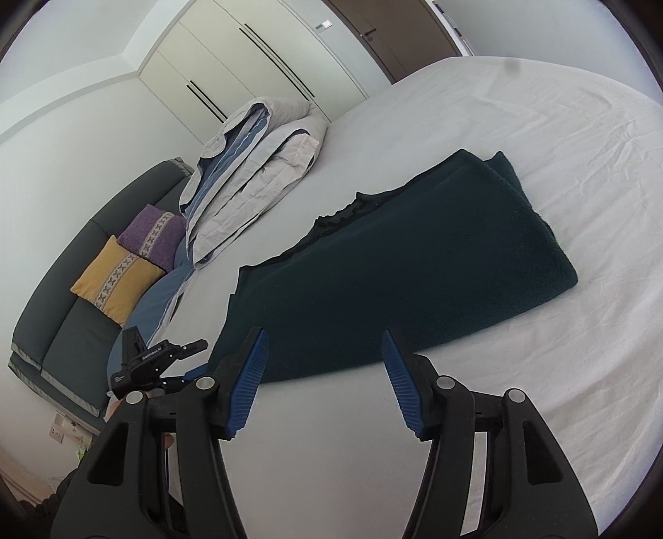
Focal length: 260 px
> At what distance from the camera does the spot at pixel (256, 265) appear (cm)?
about 61.6 centimeters
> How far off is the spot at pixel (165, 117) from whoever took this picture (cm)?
about 239.6 centimeters
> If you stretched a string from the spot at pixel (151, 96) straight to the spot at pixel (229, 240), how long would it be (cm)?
about 312.1 centimeters
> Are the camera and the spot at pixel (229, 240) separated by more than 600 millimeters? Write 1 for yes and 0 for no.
1
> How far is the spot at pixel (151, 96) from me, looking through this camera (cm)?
about 219.5 centimeters
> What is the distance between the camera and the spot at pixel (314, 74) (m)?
about 2.195 meters
